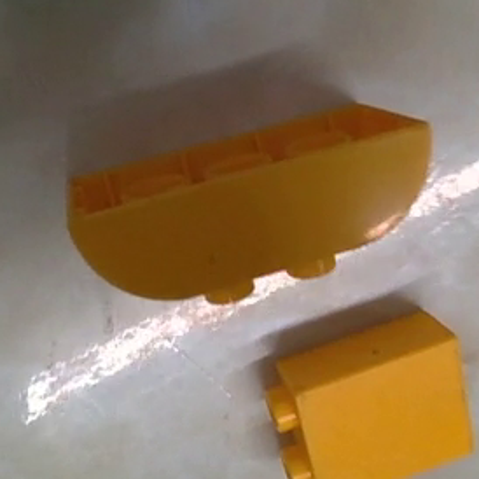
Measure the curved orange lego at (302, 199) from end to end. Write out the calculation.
Physical size ≈ 6.1 cm
Edges: (75, 245), (427, 175)
Apparent size = sqrt((427 - 75)^2 + (245 - 175)^2) = 359 px
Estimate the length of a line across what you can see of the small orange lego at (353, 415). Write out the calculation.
Physical size ≈ 4.5 cm
Edges: (280, 441), (463, 377)
Apparent size = sqrt((463 - 280)^2 + (441 - 377)^2) = 194 px
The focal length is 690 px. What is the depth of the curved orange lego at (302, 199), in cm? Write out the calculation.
Distance = focal length * physical size / apparent size = 690 * 6.1 / 359 = 11.7 cm
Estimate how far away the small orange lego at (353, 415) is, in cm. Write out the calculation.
Distance = focal length * physical size / apparent size = 690 * 4.5 / 194 = 16.0 cm
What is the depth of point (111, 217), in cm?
11.0
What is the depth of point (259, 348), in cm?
15.7
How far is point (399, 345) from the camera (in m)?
0.15
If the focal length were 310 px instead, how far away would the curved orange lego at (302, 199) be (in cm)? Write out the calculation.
Distance = focal length * physical size / apparent size = 310 * 6.1 / 359 = 5.3 cm
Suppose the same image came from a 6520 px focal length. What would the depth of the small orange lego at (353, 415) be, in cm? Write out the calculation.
Distance = focal length * physical size / apparent size = 6520 * 4.5 / 194 = 151.2 cm
